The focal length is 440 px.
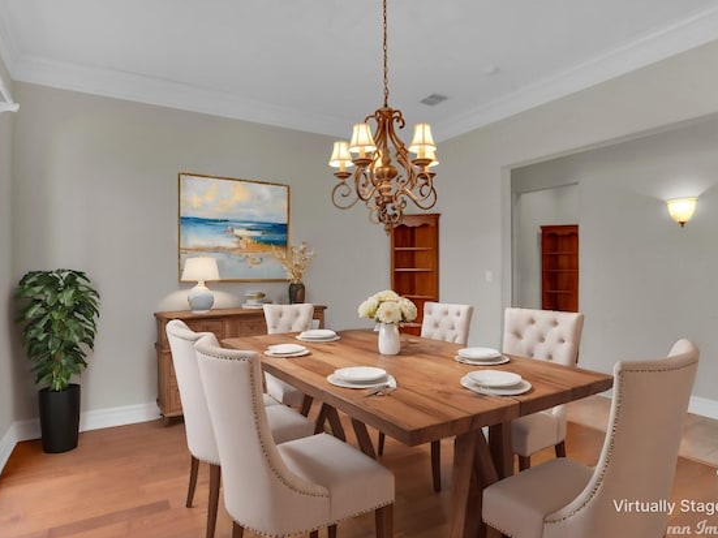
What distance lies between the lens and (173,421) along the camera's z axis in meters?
3.60

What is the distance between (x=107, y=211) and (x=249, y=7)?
1986 mm

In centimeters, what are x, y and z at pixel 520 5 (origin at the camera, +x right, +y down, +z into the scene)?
(96, -157, 264)

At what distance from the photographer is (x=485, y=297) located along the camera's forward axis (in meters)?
4.42

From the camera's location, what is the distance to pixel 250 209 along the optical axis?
412 cm

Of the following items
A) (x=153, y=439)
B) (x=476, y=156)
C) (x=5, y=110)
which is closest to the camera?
(x=5, y=110)

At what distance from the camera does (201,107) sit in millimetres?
3856

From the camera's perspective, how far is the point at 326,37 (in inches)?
116

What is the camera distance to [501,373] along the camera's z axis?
1.78m

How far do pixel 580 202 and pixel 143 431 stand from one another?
15.5ft

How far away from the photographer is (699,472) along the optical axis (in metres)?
2.80

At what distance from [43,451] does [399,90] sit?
12.8 ft

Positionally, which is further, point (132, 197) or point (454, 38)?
point (132, 197)

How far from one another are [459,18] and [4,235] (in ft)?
10.9

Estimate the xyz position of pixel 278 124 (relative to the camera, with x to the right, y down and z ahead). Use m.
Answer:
(-0.80, -1.42, 4.28)

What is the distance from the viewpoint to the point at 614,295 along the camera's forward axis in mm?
4485

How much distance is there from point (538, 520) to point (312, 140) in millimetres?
3921

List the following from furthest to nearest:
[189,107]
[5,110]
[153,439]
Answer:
[189,107], [153,439], [5,110]

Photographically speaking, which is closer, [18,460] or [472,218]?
[18,460]

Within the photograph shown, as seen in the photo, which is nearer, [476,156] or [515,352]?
[515,352]

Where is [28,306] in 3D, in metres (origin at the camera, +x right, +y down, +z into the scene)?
(-2.30, 0.26, 2.97)

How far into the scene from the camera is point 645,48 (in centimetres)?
310

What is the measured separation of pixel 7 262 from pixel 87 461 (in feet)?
4.86
